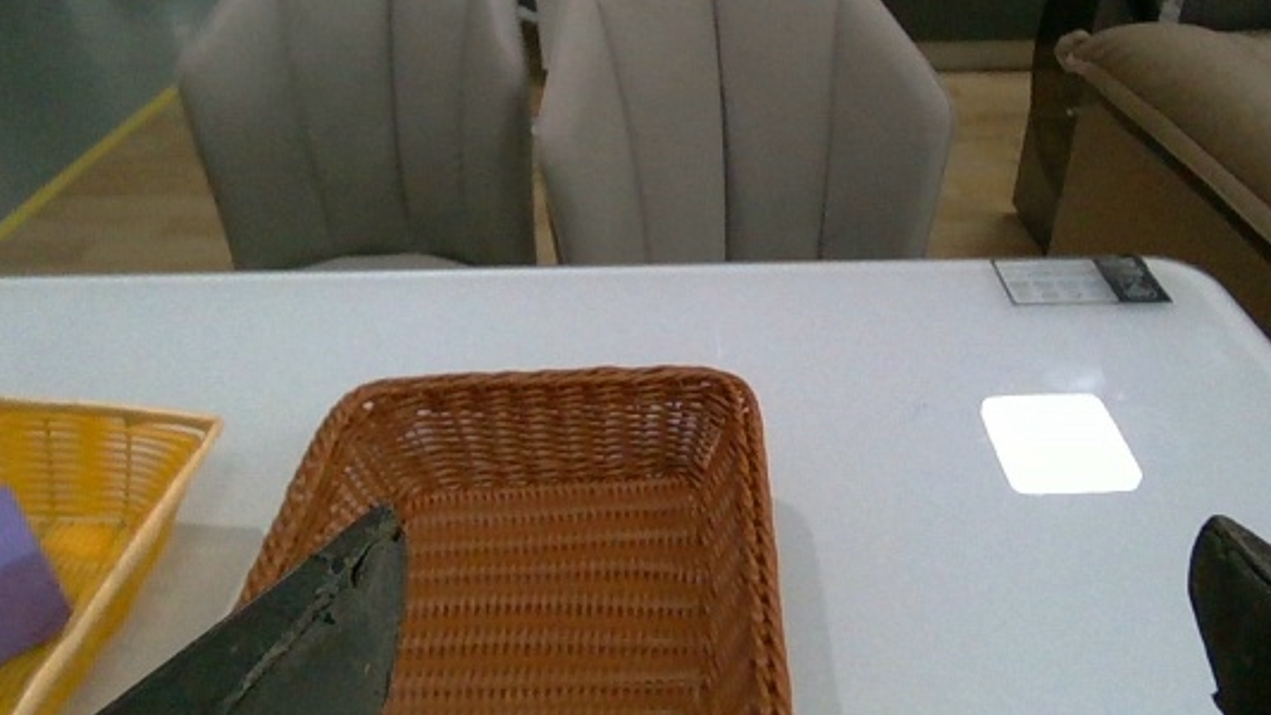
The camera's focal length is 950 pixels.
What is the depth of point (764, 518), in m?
0.468
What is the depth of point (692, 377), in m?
0.552
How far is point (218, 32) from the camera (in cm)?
115.6
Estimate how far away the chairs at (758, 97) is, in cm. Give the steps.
Physical size ≈ 42.9 cm
Edge pixels: (543, 103), (944, 92)
Apparent size = √((944 − 543)² + (103 − 92)²) = 401 px
Distance = focal length × physical size / apparent size = 950 × 42.9 / 401 = 101.6 cm
